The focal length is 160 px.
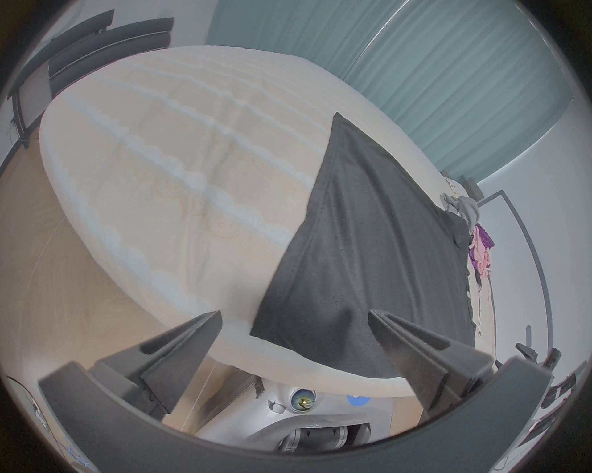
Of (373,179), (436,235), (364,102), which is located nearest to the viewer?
(373,179)

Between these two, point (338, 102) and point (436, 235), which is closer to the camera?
point (436, 235)

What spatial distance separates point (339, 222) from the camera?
0.161m

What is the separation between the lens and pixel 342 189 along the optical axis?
0.187 m

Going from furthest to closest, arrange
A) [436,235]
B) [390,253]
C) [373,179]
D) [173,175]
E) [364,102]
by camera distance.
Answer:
[364,102], [436,235], [373,179], [390,253], [173,175]

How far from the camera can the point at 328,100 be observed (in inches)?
13.90

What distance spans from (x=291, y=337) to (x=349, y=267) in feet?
0.264

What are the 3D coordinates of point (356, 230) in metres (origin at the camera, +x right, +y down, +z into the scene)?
(0.066, -0.007, 0.168)

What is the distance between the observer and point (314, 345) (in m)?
0.105

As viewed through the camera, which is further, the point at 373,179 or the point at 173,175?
the point at 373,179

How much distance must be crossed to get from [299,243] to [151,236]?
0.112 meters

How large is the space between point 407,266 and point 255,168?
0.743 feet

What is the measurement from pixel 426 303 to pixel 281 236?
23.3 centimetres

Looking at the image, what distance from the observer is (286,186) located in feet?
0.508

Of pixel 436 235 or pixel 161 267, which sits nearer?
pixel 161 267

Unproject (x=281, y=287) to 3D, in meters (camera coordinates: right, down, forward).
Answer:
(-0.010, 0.037, 0.111)

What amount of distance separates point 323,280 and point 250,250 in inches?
2.48

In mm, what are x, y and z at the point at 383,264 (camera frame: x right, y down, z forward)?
(100, 32, 167)

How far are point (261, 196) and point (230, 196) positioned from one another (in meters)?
0.027

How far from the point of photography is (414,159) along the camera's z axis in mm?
552

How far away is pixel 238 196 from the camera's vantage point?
12.7cm

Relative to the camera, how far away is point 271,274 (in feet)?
0.374

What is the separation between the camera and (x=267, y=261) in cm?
11.6
